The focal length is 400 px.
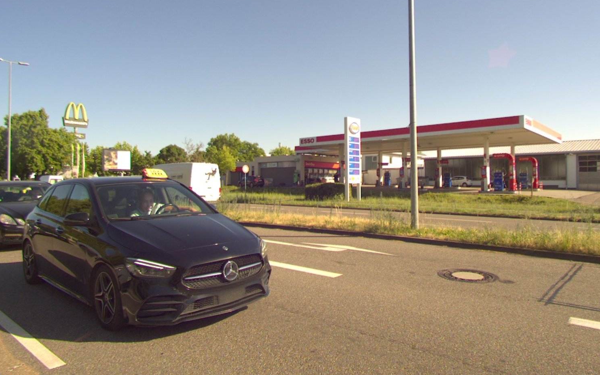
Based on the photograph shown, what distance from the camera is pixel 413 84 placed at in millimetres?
9681

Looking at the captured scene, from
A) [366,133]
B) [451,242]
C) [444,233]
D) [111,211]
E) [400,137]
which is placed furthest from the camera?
[366,133]

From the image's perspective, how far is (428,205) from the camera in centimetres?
2654

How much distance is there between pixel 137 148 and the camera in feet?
234

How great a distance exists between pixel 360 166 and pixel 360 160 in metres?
0.50

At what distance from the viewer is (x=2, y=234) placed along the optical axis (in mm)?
8334

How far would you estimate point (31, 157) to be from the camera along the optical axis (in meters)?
80.3

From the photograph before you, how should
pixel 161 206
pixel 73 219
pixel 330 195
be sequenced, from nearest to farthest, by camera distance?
pixel 73 219
pixel 161 206
pixel 330 195

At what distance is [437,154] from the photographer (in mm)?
62734

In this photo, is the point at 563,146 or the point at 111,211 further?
the point at 563,146

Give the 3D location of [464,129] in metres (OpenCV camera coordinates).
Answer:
(13.78, -4.71, 33.39)

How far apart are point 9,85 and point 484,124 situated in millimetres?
36720

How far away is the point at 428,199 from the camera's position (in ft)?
104

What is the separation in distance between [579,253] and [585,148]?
169 feet

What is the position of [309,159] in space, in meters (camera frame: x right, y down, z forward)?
(1.36, -3.81, 55.86)

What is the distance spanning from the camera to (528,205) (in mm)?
23668

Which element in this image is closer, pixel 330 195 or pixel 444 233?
pixel 444 233

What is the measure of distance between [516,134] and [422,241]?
3199cm

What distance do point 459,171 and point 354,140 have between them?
3099cm

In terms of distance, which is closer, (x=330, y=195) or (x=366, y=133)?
(x=330, y=195)

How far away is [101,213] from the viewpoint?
443 cm

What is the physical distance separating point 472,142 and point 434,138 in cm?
600

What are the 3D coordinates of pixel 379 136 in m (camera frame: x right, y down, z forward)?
(7.71, -4.83, 38.82)
